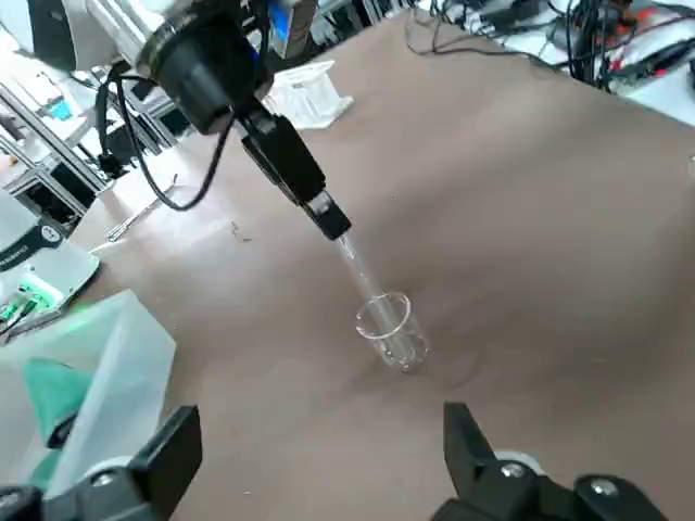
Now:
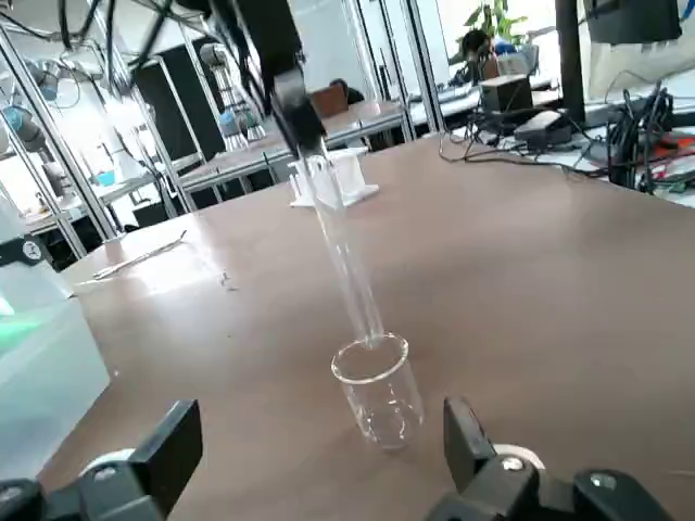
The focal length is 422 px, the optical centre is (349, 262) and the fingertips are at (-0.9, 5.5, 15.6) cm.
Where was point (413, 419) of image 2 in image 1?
[422, 348]
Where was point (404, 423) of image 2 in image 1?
[415, 351]
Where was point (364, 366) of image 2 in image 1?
[379, 323]
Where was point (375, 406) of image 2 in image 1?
[391, 340]
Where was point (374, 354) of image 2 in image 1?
[384, 308]
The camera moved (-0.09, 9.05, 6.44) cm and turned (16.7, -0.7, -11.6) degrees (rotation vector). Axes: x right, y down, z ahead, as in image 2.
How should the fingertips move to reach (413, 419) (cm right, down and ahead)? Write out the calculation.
Match in image 1: (422, 348)
Lens distortion: small
With the camera's turn undone = (422, 348) rotated by (-16.7, 0.7, 11.6) degrees = (402, 504)
Disparity in y = 504 - 419 = 85 px
Pixels from centre = 504 - 262 = 242 px
Depth = (focal length * move down - pixels from centre * move ahead) / disparity = (422 * 9.05 - 242 * 6.44) / 85 = (3819.1 - 1558.48) / 85 = 2260.62 / 85 = 26.6 cm
Right of the camera = (x - centre x) * depth / focal length = (413 - 349) * 26.6 / 422 = 4.0 cm
Down from the camera = (y - centre y) * depth / focal length = (419 - 262) * 26.6 / 422 = 9.9 cm
From the fingertips = (right, down, depth) - fingertips = (4.0, 9.9, 26.6) - (-0.9, 5.5, 15.6) = (4.9, 4.4, 11.0) cm
Between the fingers? no
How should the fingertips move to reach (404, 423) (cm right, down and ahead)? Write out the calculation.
Match in image 1: (415, 351)
Lens distortion: small
With the camera's turn undone = (415, 351) rotated by (-16.7, 0.7, 11.6) degrees = (393, 506)
Disparity in y = 506 - 423 = 83 px
Pixels from centre = 506 - 262 = 244 px
Depth = (focal length * move down - pixels from centre * move ahead) / disparity = (422 * 9.05 - 244 * 6.44) / 83 = (3819.1 - 1571.36) / 83 = 2247.74 / 83 = 27.1 cm
Right of the camera: about 3.6 cm
Down from the camera: about 10.5 cm
From the fingertips = (right, down, depth) - fingertips = (3.6, 10.5, 27.1) - (-0.9, 5.5, 15.6) = (4.5, 5.0, 11.5) cm
Between the fingers? no
